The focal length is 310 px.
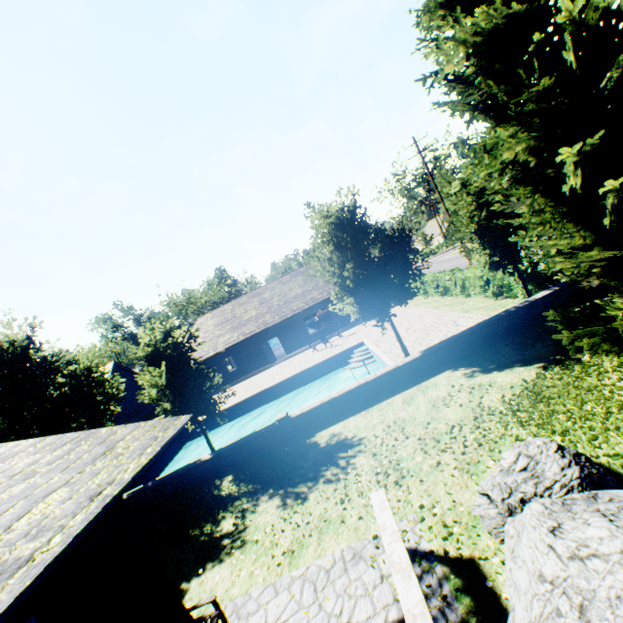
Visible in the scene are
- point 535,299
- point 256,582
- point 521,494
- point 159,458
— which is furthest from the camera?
point 159,458

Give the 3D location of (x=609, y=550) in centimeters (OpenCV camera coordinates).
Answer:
(269, 215, 280)

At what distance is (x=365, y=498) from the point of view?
6.98 m

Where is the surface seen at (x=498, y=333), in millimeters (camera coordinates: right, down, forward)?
(7003, 818, 11641)

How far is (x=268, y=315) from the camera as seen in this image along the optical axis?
32.6m

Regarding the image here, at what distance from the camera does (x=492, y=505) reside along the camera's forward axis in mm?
5016

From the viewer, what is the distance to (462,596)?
4.30m

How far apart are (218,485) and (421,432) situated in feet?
24.3

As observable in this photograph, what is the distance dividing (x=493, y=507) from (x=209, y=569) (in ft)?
20.8

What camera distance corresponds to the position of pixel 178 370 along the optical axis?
12.2 m

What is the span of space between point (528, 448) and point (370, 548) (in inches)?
131

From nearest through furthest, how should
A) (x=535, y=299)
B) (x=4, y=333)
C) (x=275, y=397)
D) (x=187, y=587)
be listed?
1. (x=187, y=587)
2. (x=535, y=299)
3. (x=4, y=333)
4. (x=275, y=397)

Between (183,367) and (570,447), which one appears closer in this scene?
(570,447)

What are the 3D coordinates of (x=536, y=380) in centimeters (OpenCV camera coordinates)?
(583, 177, 805)

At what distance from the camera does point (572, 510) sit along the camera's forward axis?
3297mm

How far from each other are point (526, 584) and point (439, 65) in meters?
9.04

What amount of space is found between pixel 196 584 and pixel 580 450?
833 cm

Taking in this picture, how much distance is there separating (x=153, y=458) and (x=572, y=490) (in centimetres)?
633

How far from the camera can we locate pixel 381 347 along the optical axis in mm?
18234

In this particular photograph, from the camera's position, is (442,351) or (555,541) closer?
(555,541)

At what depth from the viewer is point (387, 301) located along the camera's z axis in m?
12.5

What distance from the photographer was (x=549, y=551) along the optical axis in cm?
313

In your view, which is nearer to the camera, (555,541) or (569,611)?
(569,611)
